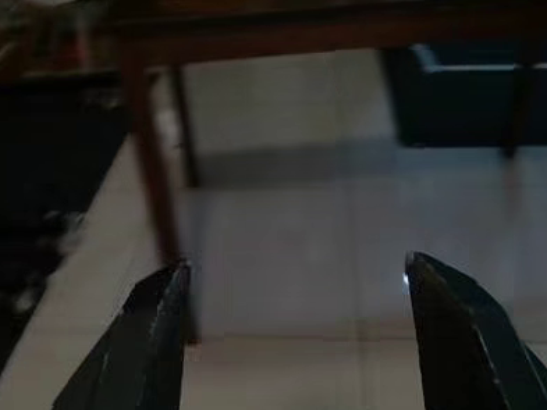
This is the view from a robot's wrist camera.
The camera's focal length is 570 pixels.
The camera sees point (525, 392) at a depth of 7.1cm.
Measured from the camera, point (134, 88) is 83.9cm away.
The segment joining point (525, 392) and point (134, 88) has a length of 82.7cm.
